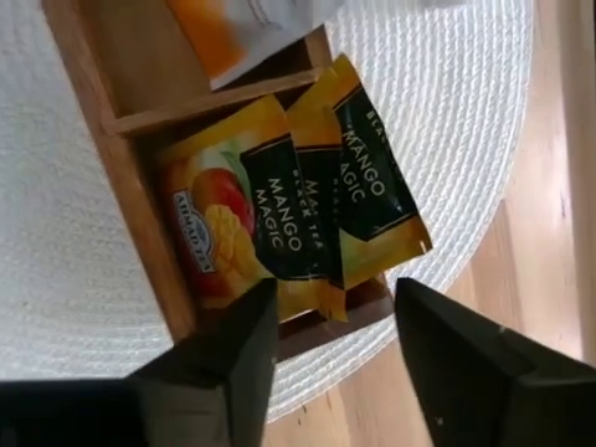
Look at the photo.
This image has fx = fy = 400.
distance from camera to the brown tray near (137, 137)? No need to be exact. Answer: ~0.13 m
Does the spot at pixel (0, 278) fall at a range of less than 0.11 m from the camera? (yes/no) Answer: no
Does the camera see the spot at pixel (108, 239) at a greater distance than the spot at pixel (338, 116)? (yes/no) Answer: yes
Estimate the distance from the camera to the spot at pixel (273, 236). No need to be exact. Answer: ~0.13 m
